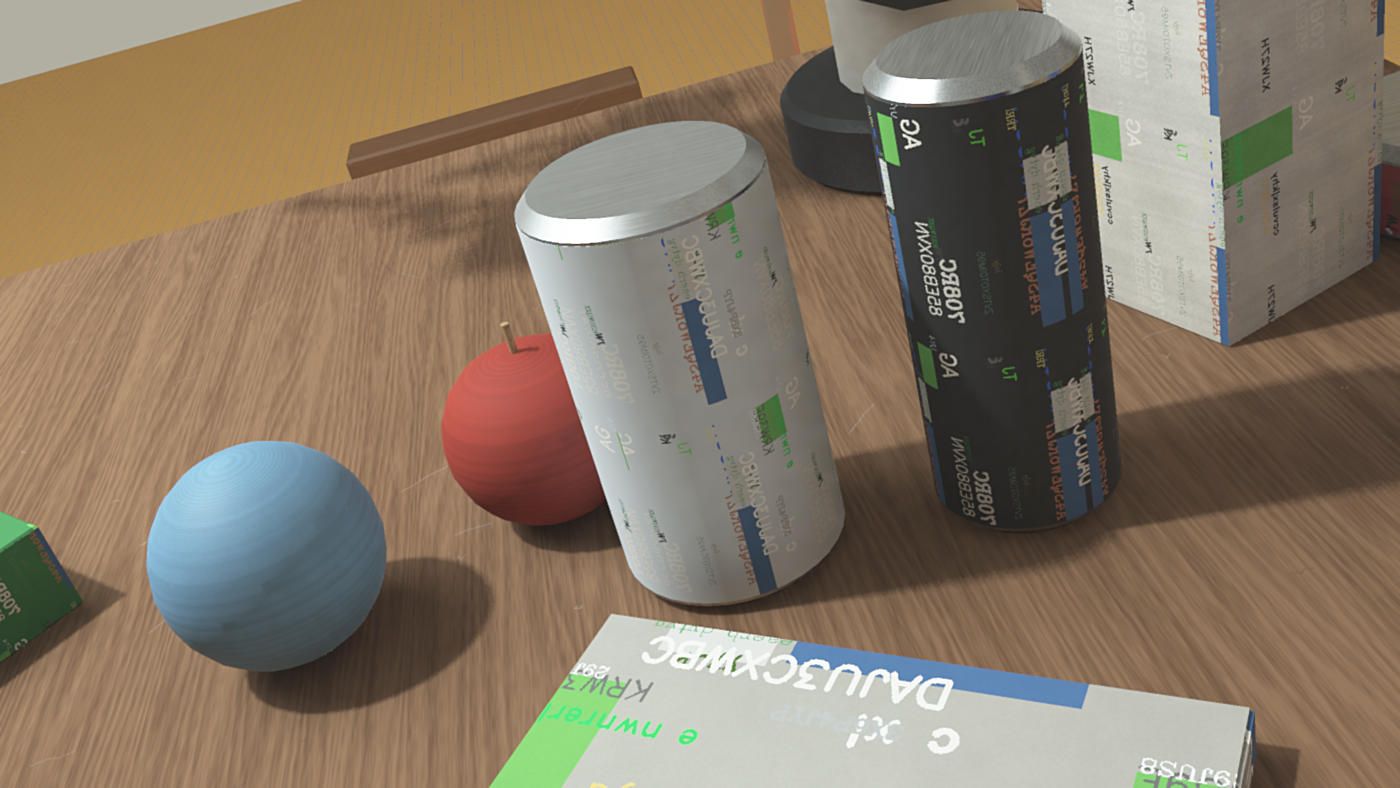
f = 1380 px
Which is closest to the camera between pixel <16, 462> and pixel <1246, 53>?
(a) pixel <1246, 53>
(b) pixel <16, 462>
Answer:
(a)
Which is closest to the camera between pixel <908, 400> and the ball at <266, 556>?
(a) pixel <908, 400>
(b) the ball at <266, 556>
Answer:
(b)
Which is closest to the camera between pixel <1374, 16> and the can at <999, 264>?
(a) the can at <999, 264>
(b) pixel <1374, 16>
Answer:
(a)
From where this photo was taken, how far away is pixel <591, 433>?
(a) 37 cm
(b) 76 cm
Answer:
(a)
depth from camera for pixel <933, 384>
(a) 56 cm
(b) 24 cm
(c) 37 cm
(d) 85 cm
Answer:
(c)
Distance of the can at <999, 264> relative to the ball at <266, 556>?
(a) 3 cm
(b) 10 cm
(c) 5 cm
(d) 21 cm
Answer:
(d)
